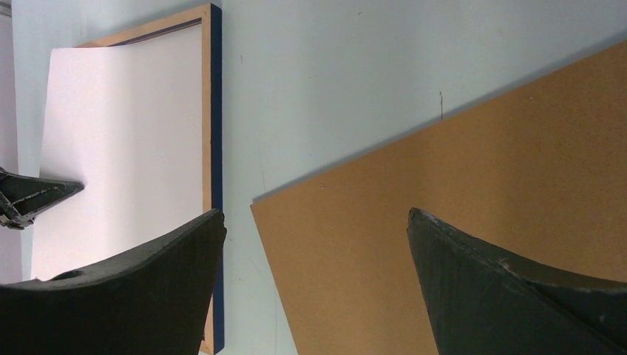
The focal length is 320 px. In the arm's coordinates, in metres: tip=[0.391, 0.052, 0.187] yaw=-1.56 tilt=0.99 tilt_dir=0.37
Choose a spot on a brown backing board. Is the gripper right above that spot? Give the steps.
Brown backing board: at (481, 185)
Spot straight below the gripper: (400, 200)
Offset right in the image ≈ 0.067 m
Offset up in the image ≈ 0.014 m
Image right, in the arm's axes = (cos(yaw), sin(yaw)) = (cos(-1.56), sin(-1.56)) = (0.011, -1.000)
Image up, in the arm's axes = (-sin(yaw), cos(yaw)) = (1.000, 0.011)
Move = offset right × image right + offset up × image up = 0.067 × (0.011, -1.000) + 0.014 × (1.000, 0.011) = (0.015, -0.067) m
Target = tip + move = (0.391, 0.052) + (0.015, -0.067) = (0.406, -0.015) m
Distance to move = √(0.015² + (-0.067)²) = 0.069 m
Lined up (within 0.02 m)? 0.069 ≥ 0.02, so no
